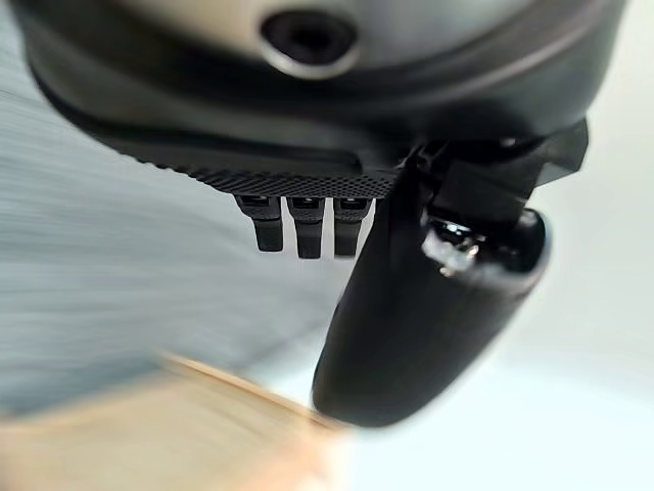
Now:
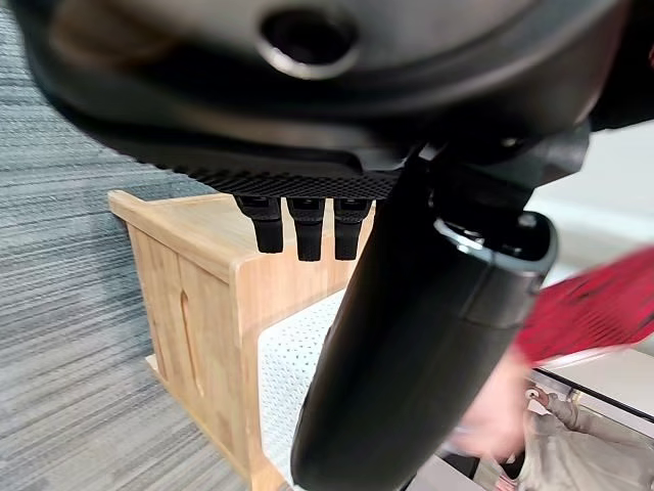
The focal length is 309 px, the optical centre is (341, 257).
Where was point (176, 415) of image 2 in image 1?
out of view
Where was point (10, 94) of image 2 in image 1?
out of view
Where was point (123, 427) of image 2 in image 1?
out of view
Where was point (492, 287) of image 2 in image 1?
on the gripper
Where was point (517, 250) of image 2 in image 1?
on the gripper
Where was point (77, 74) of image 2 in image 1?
on the gripper
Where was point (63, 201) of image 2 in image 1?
out of view
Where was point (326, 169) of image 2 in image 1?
on the gripper
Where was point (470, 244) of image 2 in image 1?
moved
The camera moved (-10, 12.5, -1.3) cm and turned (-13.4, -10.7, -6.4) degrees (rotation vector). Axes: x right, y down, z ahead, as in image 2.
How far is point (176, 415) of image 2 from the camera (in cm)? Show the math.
Same point in image 1: out of view, so can't triangulate
Depth by eye ≈ 87.0 cm
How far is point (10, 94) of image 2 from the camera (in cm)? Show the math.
Same point in image 1: out of view, so can't triangulate
Depth by eye ≈ 45.0 cm
